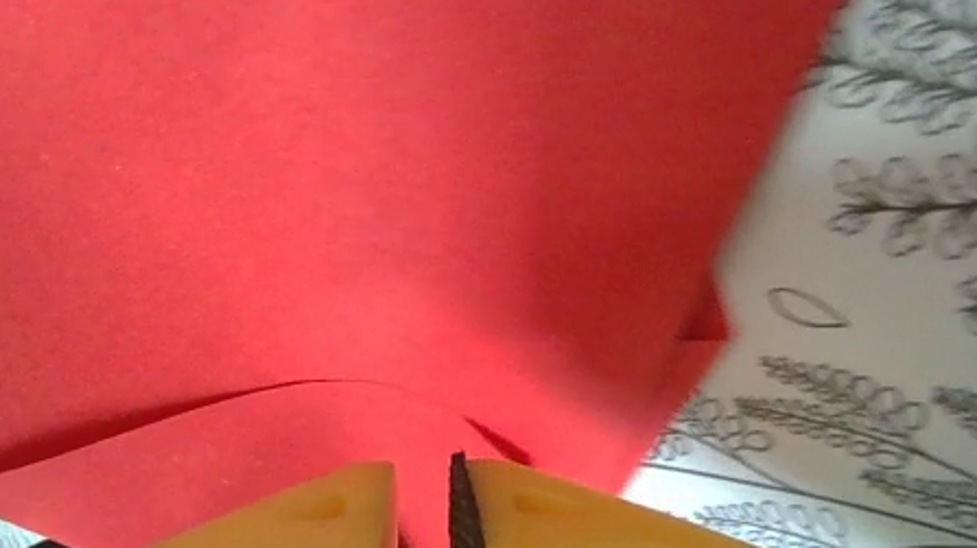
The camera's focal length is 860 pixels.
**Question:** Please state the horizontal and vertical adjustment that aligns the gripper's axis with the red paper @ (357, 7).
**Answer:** 0.8 cm left, 4.7 cm up

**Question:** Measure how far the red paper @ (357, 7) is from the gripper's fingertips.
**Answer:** 5.6 cm

